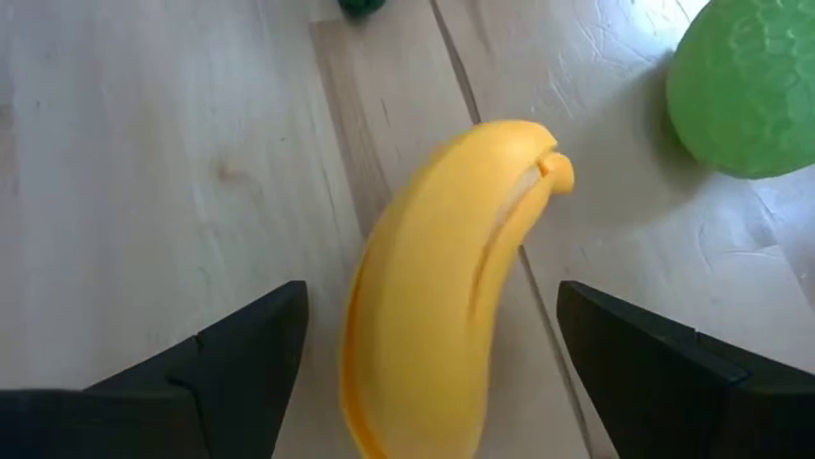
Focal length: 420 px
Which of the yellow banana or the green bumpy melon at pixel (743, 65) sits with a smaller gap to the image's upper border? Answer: the green bumpy melon
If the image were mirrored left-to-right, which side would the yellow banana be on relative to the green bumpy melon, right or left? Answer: right
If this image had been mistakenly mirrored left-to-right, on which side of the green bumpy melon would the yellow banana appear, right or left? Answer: right
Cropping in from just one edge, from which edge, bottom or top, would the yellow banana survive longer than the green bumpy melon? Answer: top
